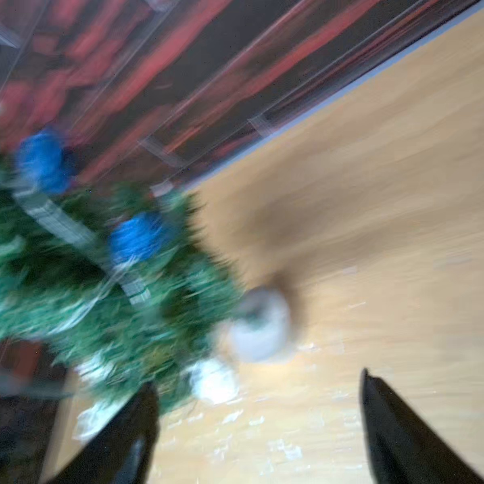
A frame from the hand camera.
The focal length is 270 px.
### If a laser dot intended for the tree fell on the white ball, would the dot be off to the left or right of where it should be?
right

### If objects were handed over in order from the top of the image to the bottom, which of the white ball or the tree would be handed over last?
the white ball

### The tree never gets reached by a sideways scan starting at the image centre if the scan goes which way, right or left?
right

